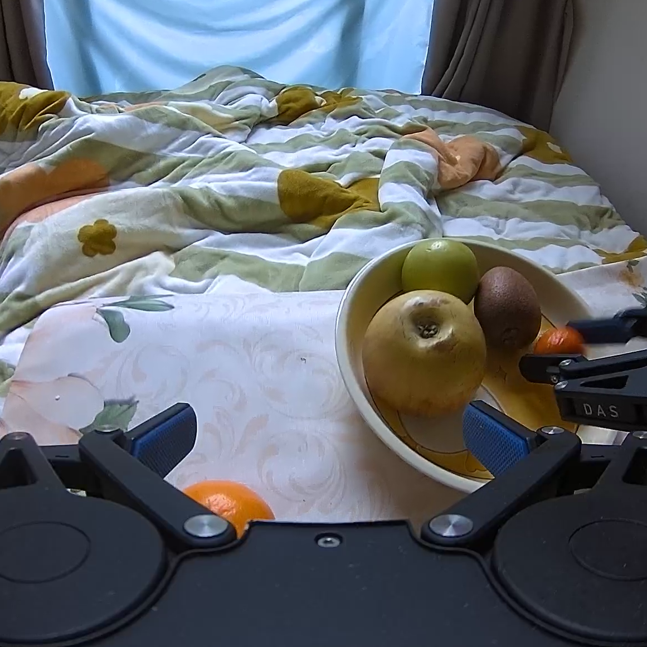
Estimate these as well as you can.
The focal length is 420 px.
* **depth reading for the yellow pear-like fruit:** 0.205 m
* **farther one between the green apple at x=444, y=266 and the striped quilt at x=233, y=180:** the striped quilt
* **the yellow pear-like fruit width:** 0.068 m
